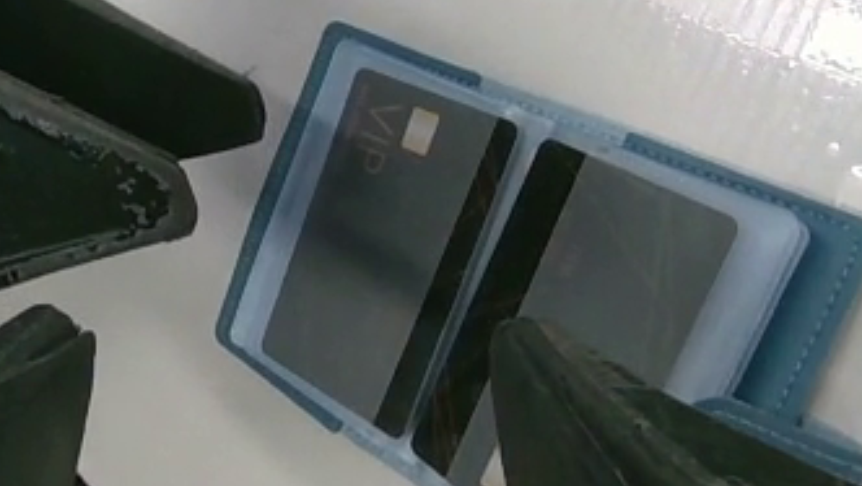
I need the approach-axis distance from the fingertips to the dark grey VIP credit card at (411, 170).
A) 4.4 cm B) 46.7 cm C) 9.7 cm D) 21.3 cm
C) 9.7 cm
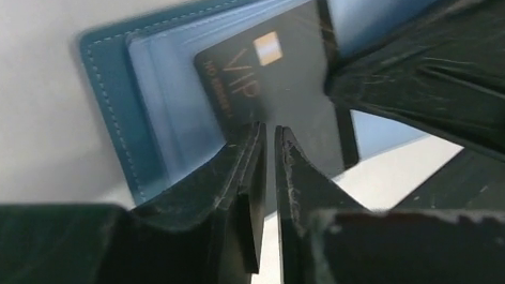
I need the approach-axis distance from the fingertips to the dark grey VIP credit card.
2.2 cm
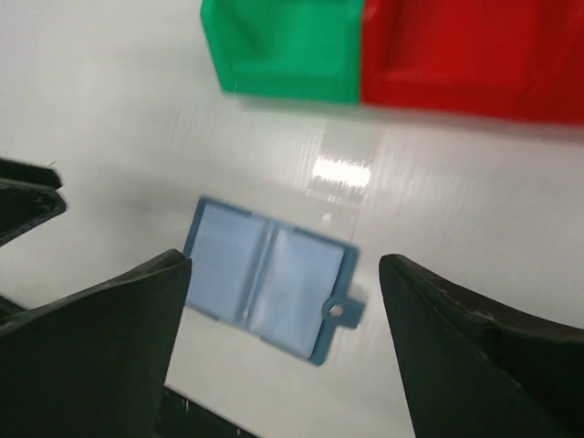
I need the approach-axis distance from the fingertips to the rectangular red plastic bin at (497, 58).
A) 125.2 cm B) 17.1 cm C) 64.4 cm D) 33.2 cm
B) 17.1 cm
